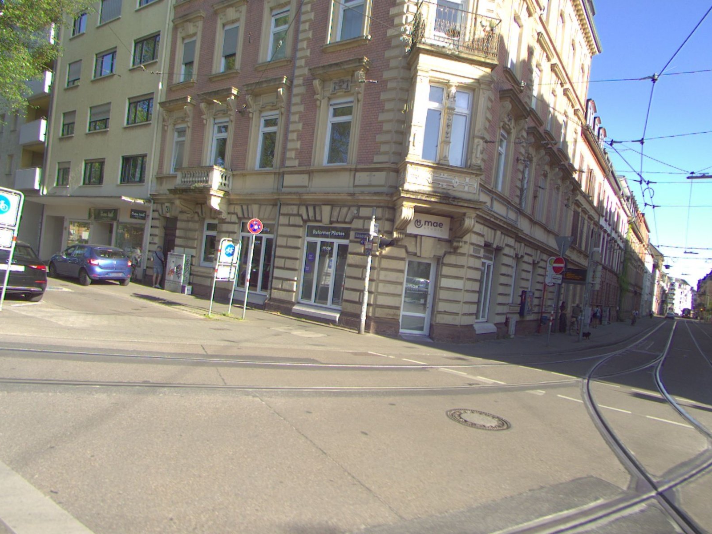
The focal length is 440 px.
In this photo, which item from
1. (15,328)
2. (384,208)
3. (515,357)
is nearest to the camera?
(15,328)

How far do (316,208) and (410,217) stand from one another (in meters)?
3.63

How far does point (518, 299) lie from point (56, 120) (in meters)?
27.6

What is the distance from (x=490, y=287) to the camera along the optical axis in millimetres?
15833

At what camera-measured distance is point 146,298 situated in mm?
15335

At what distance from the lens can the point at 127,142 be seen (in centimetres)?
2172

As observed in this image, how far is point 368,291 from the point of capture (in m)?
12.8

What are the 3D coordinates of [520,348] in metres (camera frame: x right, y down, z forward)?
(5.36, 2.53, 14.01)

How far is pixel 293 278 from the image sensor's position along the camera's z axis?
14622 mm

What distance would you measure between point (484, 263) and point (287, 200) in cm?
722

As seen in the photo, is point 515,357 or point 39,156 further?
point 39,156

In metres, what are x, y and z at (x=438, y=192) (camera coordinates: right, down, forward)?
(2.28, -1.97, 12.05)

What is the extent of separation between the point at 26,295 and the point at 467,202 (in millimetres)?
11463

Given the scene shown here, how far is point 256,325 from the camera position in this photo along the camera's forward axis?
39.3 ft

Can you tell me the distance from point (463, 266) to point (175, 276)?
11.5 meters

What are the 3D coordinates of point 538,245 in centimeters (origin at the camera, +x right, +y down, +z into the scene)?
(821, -91, 1954)

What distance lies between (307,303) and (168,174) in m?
9.43

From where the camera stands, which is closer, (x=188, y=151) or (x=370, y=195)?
(x=370, y=195)

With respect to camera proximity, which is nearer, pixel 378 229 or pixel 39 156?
pixel 378 229

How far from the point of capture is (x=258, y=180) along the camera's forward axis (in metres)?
16.2

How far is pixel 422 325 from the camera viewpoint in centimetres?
1671

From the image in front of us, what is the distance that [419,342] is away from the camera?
12184 mm

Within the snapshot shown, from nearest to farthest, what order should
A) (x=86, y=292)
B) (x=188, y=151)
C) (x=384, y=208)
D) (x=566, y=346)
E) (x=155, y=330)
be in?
(x=155, y=330), (x=384, y=208), (x=86, y=292), (x=566, y=346), (x=188, y=151)
